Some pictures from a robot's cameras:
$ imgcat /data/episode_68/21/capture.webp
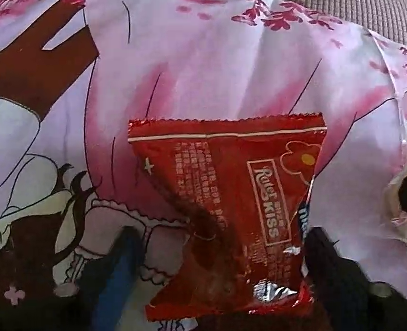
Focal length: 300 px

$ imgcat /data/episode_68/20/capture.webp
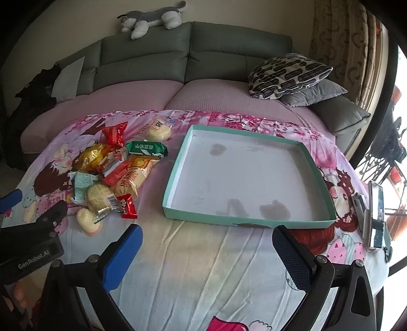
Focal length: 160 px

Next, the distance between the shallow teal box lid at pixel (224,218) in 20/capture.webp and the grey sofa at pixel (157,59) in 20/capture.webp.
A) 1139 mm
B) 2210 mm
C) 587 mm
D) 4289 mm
A) 1139 mm
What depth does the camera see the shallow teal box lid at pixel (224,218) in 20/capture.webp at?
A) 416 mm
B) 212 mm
B) 212 mm
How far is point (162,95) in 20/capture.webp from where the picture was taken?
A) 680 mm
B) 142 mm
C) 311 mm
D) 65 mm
A) 680 mm
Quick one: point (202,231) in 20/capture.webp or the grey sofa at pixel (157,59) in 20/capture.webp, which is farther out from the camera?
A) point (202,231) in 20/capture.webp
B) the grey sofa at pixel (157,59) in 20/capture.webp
B) the grey sofa at pixel (157,59) in 20/capture.webp
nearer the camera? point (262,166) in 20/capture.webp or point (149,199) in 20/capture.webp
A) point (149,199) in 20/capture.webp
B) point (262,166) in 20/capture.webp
A) point (149,199) in 20/capture.webp
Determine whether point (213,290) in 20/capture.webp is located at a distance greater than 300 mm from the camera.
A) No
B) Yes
A) No
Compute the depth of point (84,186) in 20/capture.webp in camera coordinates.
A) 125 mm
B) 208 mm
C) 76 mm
B) 208 mm
